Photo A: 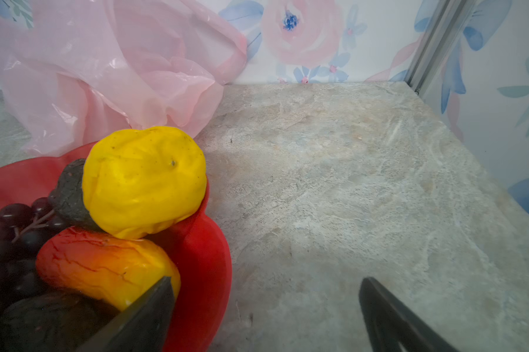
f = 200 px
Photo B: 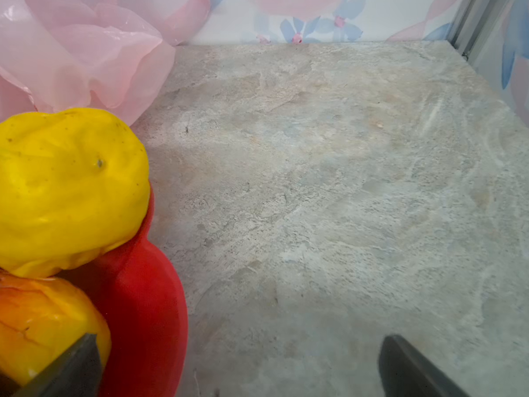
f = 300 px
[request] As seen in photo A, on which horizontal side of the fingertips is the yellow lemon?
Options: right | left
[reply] left
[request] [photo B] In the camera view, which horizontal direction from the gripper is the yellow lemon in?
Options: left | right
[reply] left
